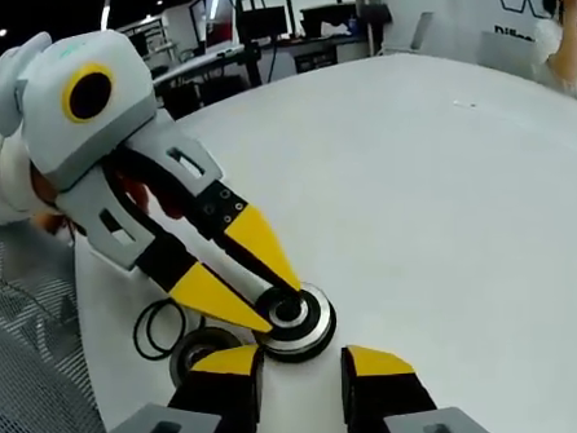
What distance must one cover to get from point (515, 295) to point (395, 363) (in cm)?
11.3

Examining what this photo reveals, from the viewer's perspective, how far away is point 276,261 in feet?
0.42

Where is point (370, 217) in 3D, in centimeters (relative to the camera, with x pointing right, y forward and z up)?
(6.2, 19.9, -0.1)

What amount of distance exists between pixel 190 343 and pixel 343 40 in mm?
2151

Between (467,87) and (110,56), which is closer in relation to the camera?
(110,56)

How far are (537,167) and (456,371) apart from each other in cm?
25.9

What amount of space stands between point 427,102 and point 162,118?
1.320ft

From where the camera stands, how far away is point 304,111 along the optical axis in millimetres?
398

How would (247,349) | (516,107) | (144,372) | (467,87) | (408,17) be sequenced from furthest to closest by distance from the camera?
1. (408,17)
2. (467,87)
3. (516,107)
4. (144,372)
5. (247,349)

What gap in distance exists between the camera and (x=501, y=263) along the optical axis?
0.14 m

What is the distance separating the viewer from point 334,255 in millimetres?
179

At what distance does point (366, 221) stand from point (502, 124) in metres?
0.31

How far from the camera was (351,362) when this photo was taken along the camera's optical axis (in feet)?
0.28

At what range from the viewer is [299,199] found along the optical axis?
0.758ft

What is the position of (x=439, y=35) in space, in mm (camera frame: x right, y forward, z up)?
(1050, 1407, 1288)

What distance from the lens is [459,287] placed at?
139 mm

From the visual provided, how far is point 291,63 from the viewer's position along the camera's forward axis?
5.428 ft

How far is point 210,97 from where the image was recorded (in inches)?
78.65

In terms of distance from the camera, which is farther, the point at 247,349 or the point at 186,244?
the point at 186,244

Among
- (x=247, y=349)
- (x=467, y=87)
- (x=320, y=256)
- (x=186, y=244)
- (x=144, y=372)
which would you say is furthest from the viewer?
(x=467, y=87)

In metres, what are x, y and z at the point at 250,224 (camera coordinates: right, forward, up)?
(-0.018, 0.131, -0.004)

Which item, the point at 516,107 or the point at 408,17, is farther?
the point at 408,17

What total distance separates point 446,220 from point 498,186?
0.08m
